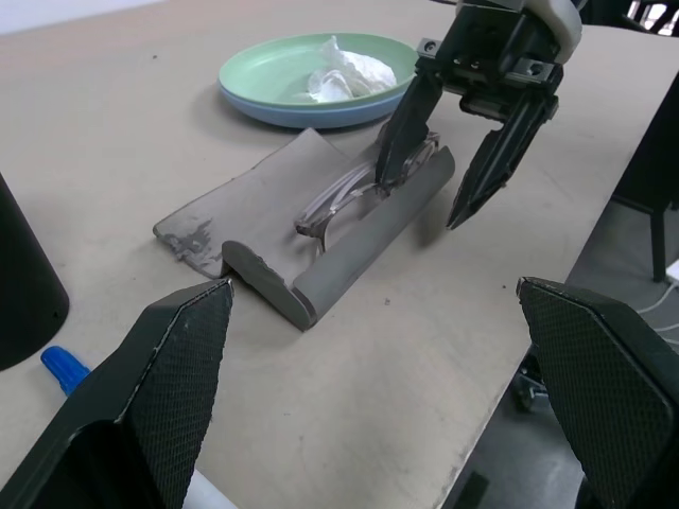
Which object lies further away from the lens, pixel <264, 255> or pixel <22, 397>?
Pixel <264, 255> is further.

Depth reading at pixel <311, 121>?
I'd estimate 31.5 cm.

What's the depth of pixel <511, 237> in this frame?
Looks like 23.9 cm.

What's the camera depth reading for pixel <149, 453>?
I'd say 6.1 cm.

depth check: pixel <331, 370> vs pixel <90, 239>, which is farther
My answer is pixel <90, 239>.

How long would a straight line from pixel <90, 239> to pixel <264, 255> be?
That's roughly 10.7 cm.

